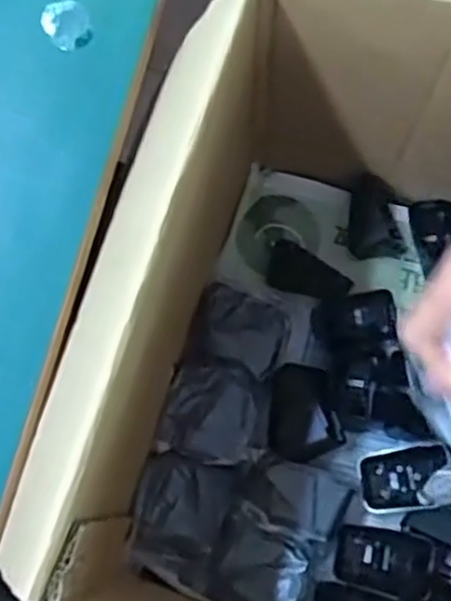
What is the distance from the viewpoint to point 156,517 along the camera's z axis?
513 mm

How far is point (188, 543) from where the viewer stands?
514 mm

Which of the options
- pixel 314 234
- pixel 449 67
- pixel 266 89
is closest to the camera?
pixel 449 67

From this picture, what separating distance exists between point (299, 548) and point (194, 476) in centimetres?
8.9

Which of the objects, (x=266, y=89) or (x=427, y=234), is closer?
(x=266, y=89)

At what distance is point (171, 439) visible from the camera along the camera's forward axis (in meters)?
0.534

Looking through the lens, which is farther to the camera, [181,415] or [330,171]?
[330,171]

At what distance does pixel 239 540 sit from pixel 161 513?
0.058m

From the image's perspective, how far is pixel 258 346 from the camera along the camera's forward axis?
21.77 inches

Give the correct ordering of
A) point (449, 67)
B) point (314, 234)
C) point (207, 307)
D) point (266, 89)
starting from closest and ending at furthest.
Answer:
point (449, 67) < point (266, 89) < point (207, 307) < point (314, 234)

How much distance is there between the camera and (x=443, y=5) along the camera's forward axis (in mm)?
394

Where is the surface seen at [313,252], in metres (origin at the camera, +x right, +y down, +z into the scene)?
(0.076, -0.042, 0.620)

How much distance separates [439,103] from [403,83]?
30 mm

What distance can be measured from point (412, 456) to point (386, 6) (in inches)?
12.79

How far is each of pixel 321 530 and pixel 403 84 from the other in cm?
31.5

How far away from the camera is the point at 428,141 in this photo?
20.86 inches

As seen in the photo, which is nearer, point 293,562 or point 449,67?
point 449,67

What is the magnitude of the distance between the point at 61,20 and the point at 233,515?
0.366 metres

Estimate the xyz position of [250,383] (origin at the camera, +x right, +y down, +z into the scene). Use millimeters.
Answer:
(19, 64, 559)

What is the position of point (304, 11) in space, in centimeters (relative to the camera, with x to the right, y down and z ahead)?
(4.8, -17.7, 42.9)

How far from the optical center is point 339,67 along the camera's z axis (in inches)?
18.80

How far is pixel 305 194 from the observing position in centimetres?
63.3

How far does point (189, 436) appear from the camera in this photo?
0.534 metres
